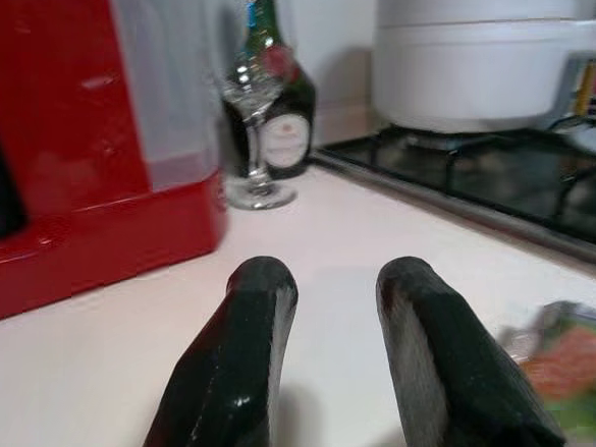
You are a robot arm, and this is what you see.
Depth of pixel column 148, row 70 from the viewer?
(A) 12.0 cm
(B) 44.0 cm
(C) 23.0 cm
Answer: (C)
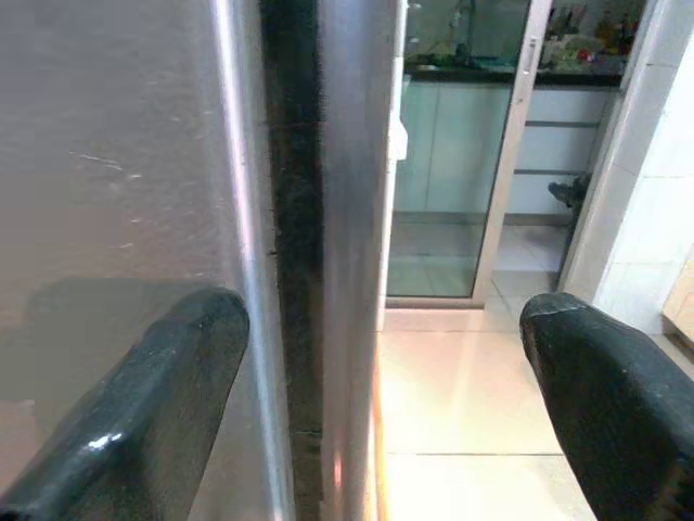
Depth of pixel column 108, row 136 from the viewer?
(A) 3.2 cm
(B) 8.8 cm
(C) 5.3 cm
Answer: (B)
